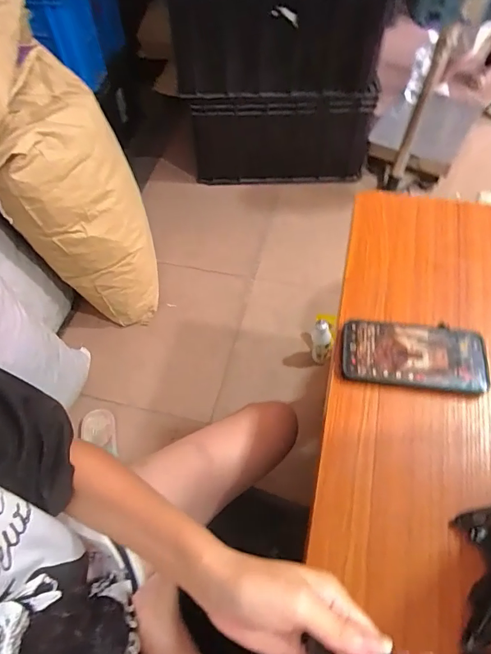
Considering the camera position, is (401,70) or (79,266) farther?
(401,70)

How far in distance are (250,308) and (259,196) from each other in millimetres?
553

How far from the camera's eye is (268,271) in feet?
4.756

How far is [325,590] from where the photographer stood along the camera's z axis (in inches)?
9.76

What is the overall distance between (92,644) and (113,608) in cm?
3.7

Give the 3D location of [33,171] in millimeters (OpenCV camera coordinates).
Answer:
(-446, -322, 929)

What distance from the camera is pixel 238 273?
4.731ft

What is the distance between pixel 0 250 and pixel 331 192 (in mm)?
1135

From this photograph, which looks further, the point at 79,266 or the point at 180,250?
the point at 180,250

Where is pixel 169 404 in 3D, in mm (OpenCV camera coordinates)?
(-210, 216, 1169)

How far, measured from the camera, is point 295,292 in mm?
1370

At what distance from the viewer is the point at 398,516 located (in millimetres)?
416

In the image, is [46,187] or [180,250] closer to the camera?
[46,187]

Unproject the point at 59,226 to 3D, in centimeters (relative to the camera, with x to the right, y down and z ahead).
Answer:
(-43.5, -23.1, 102.3)

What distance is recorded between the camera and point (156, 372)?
122.5 cm

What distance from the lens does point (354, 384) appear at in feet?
1.623

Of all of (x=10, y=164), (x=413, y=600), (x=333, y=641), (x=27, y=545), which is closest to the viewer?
(x=333, y=641)

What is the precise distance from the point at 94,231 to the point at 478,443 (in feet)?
3.158

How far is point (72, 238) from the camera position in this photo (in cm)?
107.3

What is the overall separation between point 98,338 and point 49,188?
1.539 feet

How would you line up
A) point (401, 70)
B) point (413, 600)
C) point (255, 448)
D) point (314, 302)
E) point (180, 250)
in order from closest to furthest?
point (413, 600), point (255, 448), point (314, 302), point (180, 250), point (401, 70)

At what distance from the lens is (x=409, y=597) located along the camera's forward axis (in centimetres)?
36.7

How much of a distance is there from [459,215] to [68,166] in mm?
828
